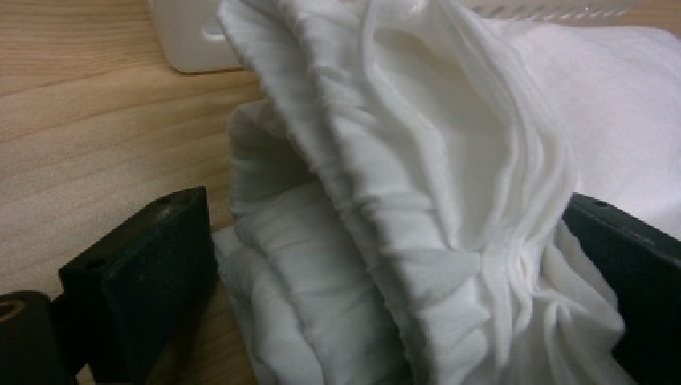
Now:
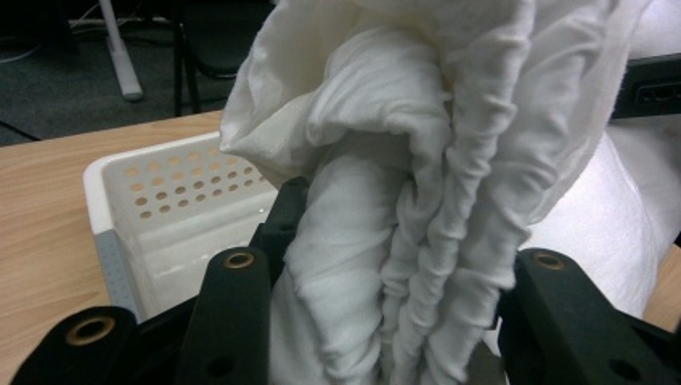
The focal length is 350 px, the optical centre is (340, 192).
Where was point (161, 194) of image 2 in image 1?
out of view
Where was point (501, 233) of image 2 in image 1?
moved
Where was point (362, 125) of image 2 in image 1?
moved
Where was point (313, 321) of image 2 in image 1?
moved
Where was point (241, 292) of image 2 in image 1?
on the gripper
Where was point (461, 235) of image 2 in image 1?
moved
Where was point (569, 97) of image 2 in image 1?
moved
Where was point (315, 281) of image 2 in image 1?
moved
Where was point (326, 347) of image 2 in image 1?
moved
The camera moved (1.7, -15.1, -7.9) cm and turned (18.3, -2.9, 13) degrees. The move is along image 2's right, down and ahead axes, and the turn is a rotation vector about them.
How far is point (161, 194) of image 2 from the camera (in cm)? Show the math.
Same point in image 1: out of view, so can't triangulate
Estimated depth ~ 27.7 cm
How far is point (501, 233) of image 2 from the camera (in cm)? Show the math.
Same point in image 1: it moved, so can't triangulate
Estimated depth ~ 5.9 cm
